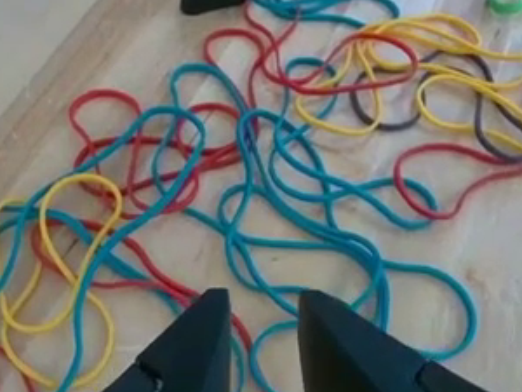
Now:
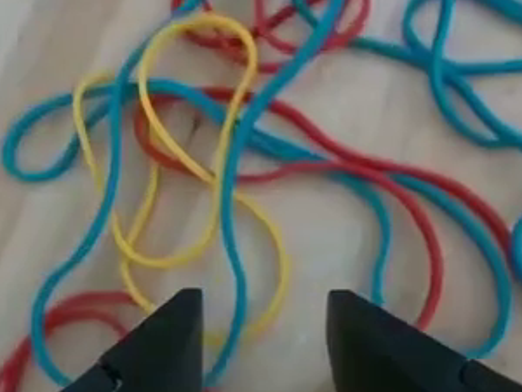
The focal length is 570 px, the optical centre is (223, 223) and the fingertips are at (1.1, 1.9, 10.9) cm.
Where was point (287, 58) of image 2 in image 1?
[141, 212]
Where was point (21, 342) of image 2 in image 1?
out of view
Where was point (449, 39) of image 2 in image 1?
[242, 219]
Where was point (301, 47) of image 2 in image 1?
[151, 207]
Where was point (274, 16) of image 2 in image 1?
[139, 183]
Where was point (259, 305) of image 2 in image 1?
[86, 370]
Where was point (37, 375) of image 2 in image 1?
out of view
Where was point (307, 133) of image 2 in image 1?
[143, 262]
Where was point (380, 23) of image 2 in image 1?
[204, 201]
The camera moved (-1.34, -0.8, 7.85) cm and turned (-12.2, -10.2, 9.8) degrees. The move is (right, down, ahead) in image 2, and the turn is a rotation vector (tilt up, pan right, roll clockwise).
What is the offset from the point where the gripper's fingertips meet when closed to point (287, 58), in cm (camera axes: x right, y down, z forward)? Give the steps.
Match in image 1: (141, 212)
Lens distortion: small
Corrected for the turn = (141, 212) rotated by (12.2, 10.2, -9.8) degrees = (231, 95)
Parallax in x = 231 - 287 = -56 px
Pixels from centre = 231 - 223 = 8 px
Depth = (focal length × move right - pixels from centre × move ahead) / parallax = (570 × (-1.34) - 8 × 7.85) / (-56) = (-763.8 - 62.8) / (-56) = -826.6 / (-56) = 14.8 cm
Right of the camera = (x - centre x) × depth / focal length = (287 - 223) × 14.8 / 570 = 1.7 cm
Down from the camera = (y - centre y) × depth / focal length = (58 - 223) × 14.8 / 570 = -4.3 cm
From the fingertips = (right, down, depth) - fingertips = (1.7, -4.3, 14.8) - (1.1, 1.9, 10.9) = (0.6, -6.2, 3.9) cm
Would closing now pinch that exact spot? no
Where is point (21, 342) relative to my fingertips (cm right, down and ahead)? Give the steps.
Match in image 1: out of view, so can't triangulate
Depth ≈ 13.8 cm
Right of the camera = (x - centre x) × depth / focal length = (21 - 223) × 13.8 / 570 = -4.9 cm
Down from the camera = (y - centre y) × depth / focal length = (342 - 223) × 13.8 / 570 = 2.9 cm
From the fingertips = (right, down, depth) - fingertips = (-4.9, 2.9, 13.8) - (1.1, 1.9, 10.9) = (-6.0, 1.0, 2.9) cm
Would closing now pinch that exact spot? no
